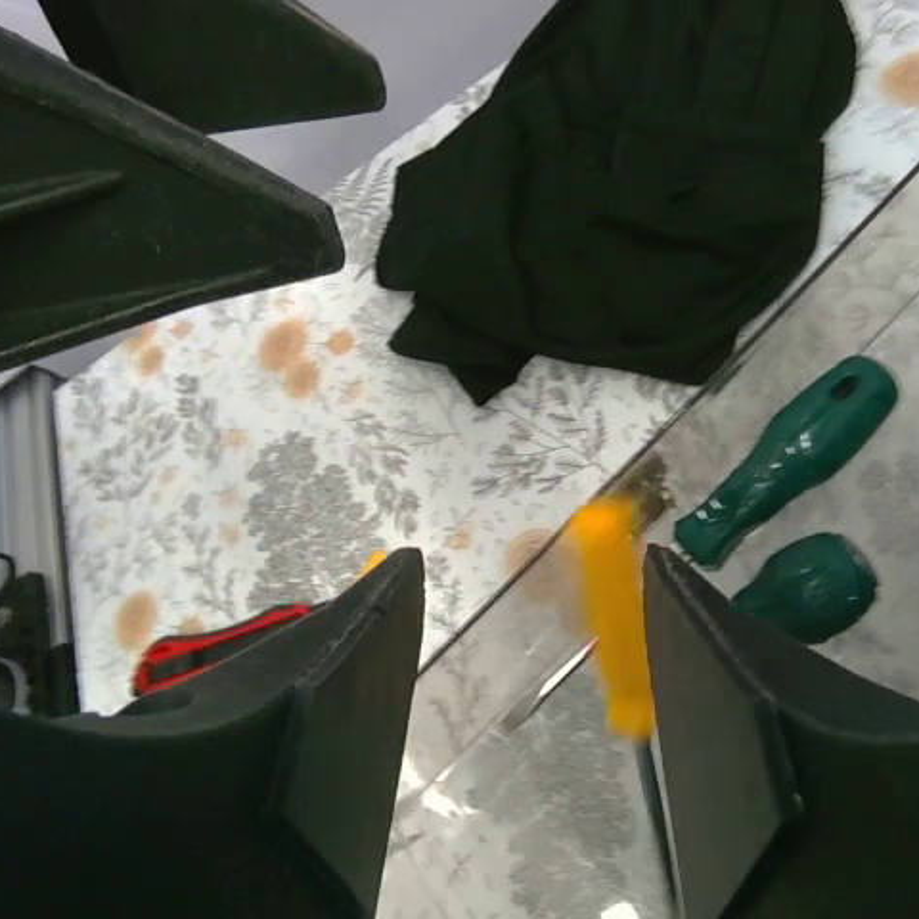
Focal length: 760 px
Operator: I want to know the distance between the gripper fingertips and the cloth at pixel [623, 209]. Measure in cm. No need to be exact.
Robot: 31 centimetres.
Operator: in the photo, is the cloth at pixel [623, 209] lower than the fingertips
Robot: No.
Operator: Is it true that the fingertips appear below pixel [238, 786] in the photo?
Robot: No.
